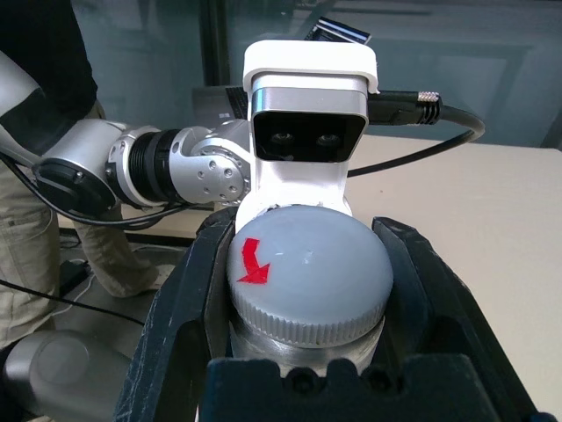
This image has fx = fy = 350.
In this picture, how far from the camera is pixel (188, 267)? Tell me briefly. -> Pixel (188, 267) appears at a camera distance of 95 millimetres.
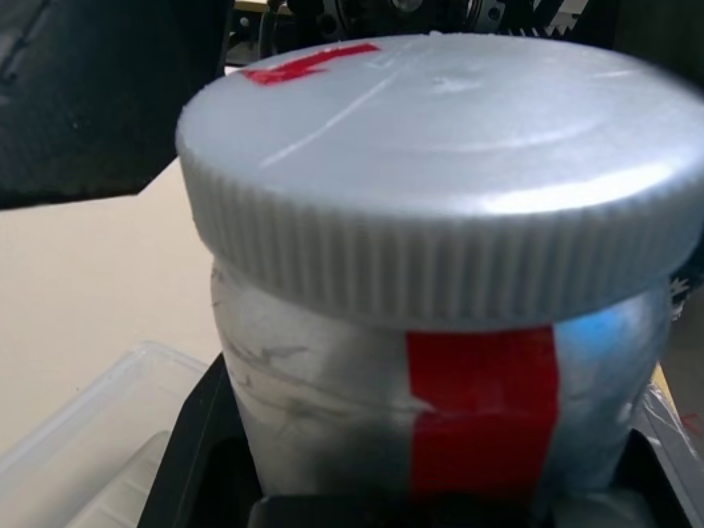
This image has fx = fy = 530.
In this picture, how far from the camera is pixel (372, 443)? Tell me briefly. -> Pixel (372, 443) appears at a camera distance of 59 millimetres.
